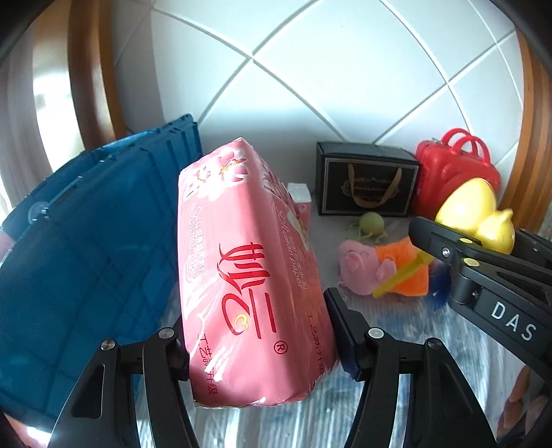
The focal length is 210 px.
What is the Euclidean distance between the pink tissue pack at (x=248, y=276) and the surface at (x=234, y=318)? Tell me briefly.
It's about 1.5 centimetres.
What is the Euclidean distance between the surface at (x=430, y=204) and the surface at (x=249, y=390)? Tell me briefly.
It's about 60.8 centimetres.
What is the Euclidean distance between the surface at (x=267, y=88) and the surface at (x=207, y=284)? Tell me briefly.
It's about 57.7 centimetres.
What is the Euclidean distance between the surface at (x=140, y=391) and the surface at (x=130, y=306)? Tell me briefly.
It's about 18.4 centimetres.
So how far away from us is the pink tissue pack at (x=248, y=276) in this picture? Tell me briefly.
It's 6.7 centimetres away.
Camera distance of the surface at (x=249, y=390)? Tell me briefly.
About 5.5 centimetres from the camera.
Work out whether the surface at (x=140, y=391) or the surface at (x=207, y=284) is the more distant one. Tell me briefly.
The surface at (x=140, y=391) is further away.
